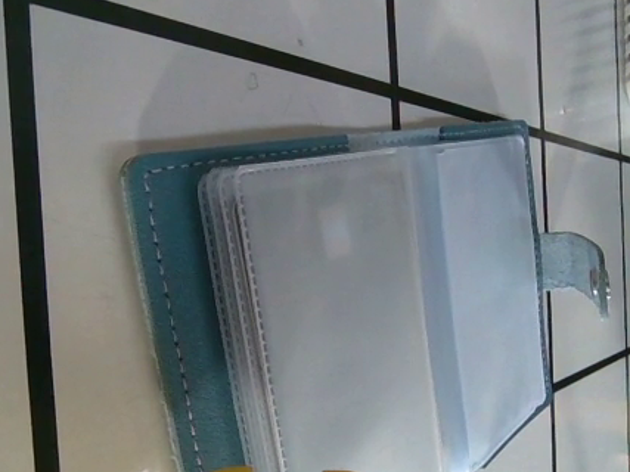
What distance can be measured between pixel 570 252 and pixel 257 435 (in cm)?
14.1

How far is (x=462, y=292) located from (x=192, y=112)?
0.302 feet

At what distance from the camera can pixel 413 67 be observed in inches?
6.67

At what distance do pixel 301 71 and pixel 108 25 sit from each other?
4.8cm

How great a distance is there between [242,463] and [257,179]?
53 mm

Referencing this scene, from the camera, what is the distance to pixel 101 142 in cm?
9.7

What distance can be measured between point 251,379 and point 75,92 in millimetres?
57

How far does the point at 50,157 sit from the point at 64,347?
30 mm

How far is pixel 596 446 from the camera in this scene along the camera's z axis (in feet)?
0.88

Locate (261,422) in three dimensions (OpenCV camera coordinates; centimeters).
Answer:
(-1.0, 3.4, 10.3)

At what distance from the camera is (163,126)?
10.6cm

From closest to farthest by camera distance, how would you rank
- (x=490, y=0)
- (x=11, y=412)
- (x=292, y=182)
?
(x=11, y=412) < (x=292, y=182) < (x=490, y=0)

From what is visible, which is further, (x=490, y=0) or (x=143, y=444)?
(x=490, y=0)

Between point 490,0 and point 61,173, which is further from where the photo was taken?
point 490,0

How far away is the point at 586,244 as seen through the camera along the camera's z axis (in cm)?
19.5

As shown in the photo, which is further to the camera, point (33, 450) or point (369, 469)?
point (369, 469)

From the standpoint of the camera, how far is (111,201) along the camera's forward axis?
97 millimetres

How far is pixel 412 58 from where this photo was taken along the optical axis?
0.17m

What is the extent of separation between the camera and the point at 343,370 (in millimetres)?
120

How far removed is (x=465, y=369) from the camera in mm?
163

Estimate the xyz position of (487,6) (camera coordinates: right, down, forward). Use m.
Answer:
(0.058, -0.076, 0.206)

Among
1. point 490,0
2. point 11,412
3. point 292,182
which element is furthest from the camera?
point 490,0

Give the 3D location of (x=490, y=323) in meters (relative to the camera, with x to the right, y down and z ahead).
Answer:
(0.052, 0.027, 0.177)
